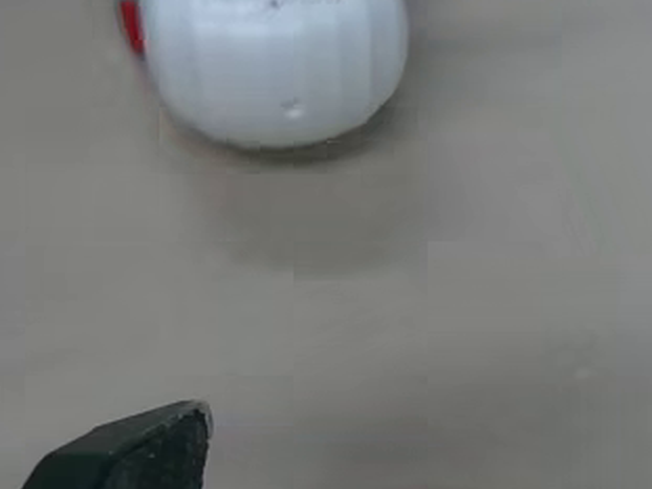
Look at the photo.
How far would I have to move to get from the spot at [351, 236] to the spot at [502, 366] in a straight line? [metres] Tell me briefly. About 0.053 metres apart.
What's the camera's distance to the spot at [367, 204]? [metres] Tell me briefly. Looks like 0.226 metres.
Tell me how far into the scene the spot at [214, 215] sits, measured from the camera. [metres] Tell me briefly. I'd say 0.223 metres.
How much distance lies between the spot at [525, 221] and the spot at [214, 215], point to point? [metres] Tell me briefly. Around 0.084 metres.
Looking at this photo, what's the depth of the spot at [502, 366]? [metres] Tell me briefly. 0.199 metres, roughly.
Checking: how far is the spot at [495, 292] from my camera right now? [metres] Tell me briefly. Somewhere near 0.212 metres.
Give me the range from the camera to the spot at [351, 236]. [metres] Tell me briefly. I'd say 0.220 metres.
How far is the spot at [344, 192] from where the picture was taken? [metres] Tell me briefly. 0.229 metres or so.
